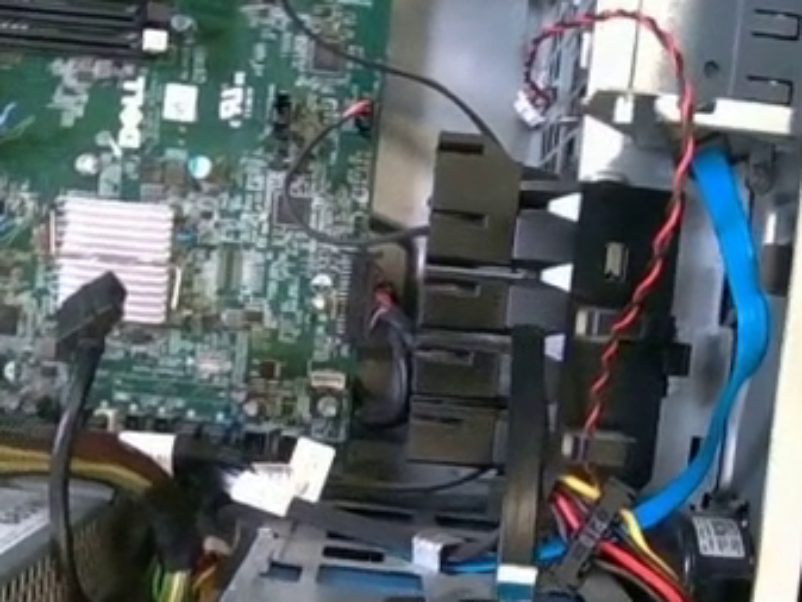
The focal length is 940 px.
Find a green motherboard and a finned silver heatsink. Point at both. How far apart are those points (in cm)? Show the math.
Green motherboard: at (82, 93), depth ≈ 35.5 cm
Finned silver heatsink: at (115, 236), depth ≈ 35.0 cm
Difference in the image plane ≈ 5.7 cm
Depth difference = 35.5 - 35.0 = 0.5 cm
Straight-line distance = sqrt(difference in the image plane^2 + depth difference^2) = sqrt(5.7^2 + 0.5^2) = 5.7 cm
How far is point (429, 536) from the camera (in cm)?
28.7
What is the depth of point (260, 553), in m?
0.28
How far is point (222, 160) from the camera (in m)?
0.36
